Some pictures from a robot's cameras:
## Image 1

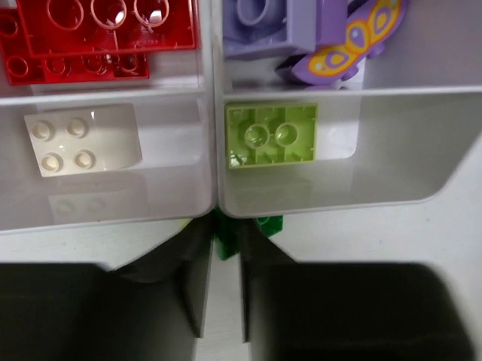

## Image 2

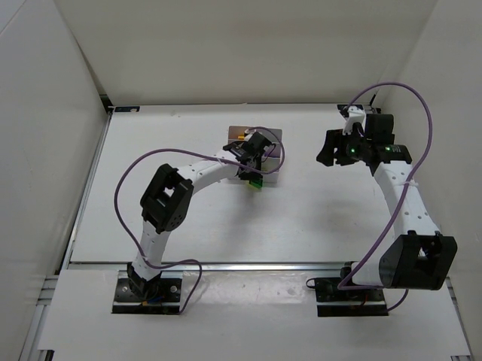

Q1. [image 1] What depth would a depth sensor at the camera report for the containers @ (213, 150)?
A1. around 9.4 cm

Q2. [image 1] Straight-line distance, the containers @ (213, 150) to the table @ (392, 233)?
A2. around 17.8 cm

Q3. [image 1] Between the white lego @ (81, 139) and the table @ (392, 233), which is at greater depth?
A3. the table

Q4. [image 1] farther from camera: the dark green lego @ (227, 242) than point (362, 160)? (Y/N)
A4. N

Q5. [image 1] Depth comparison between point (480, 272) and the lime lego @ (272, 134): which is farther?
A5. point (480, 272)

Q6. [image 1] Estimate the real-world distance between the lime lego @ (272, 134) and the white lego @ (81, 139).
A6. around 9.7 cm

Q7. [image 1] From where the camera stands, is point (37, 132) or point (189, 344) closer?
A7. point (189, 344)

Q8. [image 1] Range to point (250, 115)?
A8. around 15.0 cm

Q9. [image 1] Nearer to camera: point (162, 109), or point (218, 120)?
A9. point (218, 120)

